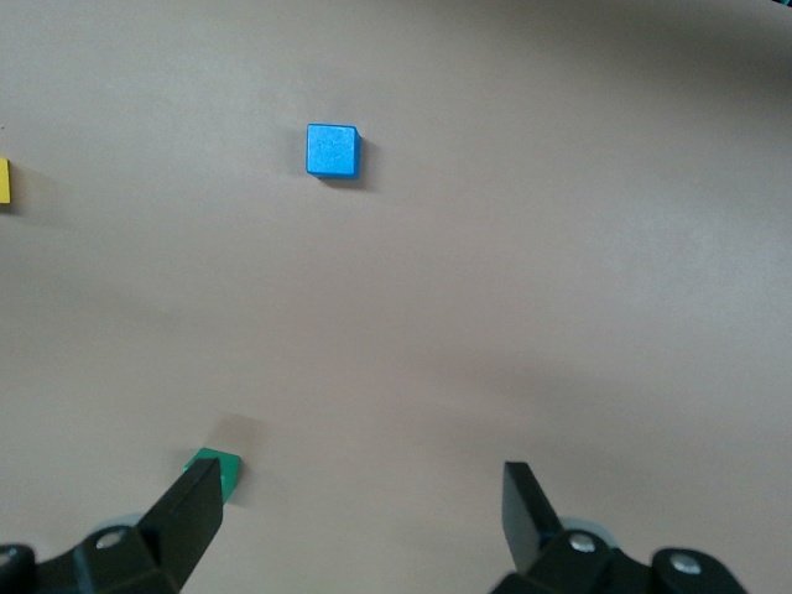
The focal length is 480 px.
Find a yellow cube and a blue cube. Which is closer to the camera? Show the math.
Yellow cube: at (3, 182), depth ≈ 53.2 cm
Blue cube: at (331, 149), depth ≈ 47.9 cm
Comparison: 47.9 < 53.2
Closer: blue cube
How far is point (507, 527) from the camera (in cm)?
14.6
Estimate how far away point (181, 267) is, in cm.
55.3
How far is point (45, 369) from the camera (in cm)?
57.7
